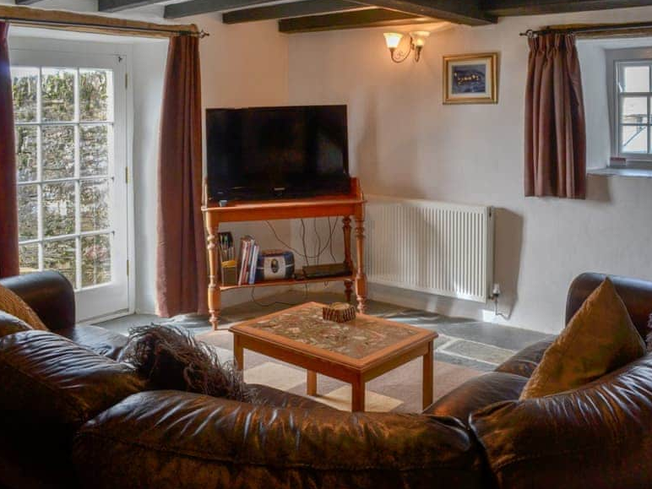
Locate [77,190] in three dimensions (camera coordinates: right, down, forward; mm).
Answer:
(-1610, -350, 4919)

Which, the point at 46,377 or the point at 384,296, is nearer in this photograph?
the point at 46,377

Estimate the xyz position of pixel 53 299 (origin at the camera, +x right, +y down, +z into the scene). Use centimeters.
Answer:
(-121, 24, 339)

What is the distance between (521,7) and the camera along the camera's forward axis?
14.4 feet

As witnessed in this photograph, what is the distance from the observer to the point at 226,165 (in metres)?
5.02

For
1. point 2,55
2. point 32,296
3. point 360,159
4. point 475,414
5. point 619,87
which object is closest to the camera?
point 475,414

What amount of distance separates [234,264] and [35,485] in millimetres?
3518

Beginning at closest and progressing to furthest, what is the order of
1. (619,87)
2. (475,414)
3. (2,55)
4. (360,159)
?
1. (475,414)
2. (2,55)
3. (619,87)
4. (360,159)

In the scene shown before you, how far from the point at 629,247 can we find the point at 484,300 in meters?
0.98

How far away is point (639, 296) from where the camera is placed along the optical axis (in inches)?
122

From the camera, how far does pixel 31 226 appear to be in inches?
185

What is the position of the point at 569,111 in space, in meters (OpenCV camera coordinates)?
(1.43, -0.78, 4.49)

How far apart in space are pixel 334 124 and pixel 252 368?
1.89 meters

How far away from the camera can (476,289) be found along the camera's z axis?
16.6 ft

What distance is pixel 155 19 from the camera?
16.0ft

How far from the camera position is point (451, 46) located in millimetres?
5021

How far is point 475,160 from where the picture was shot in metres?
5.03

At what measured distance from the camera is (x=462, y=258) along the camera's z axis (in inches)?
200

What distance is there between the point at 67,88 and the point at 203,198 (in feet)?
3.58

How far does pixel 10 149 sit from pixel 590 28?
10.9ft

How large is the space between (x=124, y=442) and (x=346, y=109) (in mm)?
4116

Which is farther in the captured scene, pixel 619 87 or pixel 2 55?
pixel 619 87

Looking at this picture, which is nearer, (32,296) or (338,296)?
(32,296)
